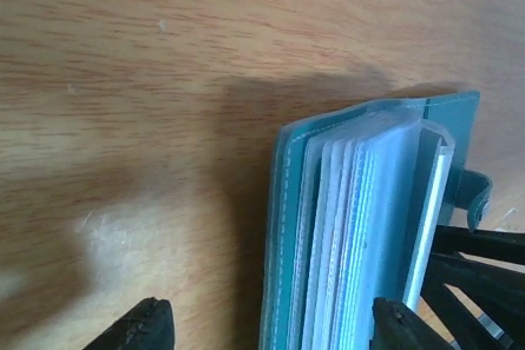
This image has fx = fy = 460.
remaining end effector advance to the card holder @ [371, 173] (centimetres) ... 3.3
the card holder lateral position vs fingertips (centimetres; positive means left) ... -2.5
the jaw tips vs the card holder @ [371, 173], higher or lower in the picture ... lower
